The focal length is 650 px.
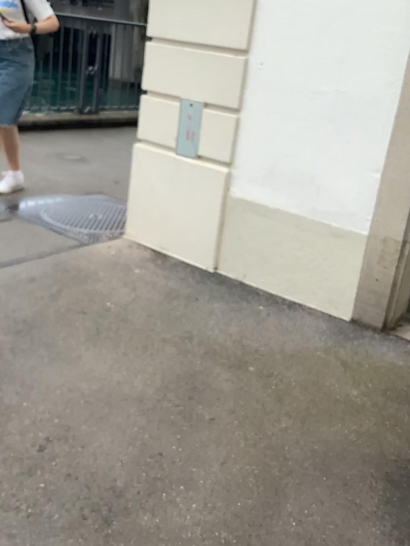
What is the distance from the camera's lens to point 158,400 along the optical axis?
7.47 ft

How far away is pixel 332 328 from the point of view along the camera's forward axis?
2.96 metres

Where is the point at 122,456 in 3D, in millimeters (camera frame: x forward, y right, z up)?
(1991, -249, -557)

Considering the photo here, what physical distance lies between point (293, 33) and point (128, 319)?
1479 mm

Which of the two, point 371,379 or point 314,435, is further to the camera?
point 371,379

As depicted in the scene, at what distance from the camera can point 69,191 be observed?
14.9ft

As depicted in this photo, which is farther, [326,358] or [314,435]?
[326,358]

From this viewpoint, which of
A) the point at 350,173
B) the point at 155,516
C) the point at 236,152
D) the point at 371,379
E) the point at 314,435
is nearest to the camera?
the point at 155,516

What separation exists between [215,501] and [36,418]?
652 millimetres

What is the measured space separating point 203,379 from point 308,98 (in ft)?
4.48

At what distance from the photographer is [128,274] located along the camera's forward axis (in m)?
3.24

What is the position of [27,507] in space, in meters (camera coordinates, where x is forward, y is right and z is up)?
(1.77, -0.48, -0.63)

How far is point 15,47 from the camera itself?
3.80m

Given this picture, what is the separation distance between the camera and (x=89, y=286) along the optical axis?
3054mm

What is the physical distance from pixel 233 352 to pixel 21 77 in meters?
2.26

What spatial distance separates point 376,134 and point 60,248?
174 cm

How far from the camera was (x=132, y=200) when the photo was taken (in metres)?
3.65

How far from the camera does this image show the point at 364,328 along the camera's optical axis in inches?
117

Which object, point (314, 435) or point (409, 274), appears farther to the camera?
point (409, 274)

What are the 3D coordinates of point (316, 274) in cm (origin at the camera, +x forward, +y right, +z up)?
(309, 53, -1)

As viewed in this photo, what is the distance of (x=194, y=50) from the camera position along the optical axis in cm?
321

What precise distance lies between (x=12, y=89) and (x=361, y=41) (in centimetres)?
213

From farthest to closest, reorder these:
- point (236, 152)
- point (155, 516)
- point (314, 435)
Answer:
point (236, 152), point (314, 435), point (155, 516)
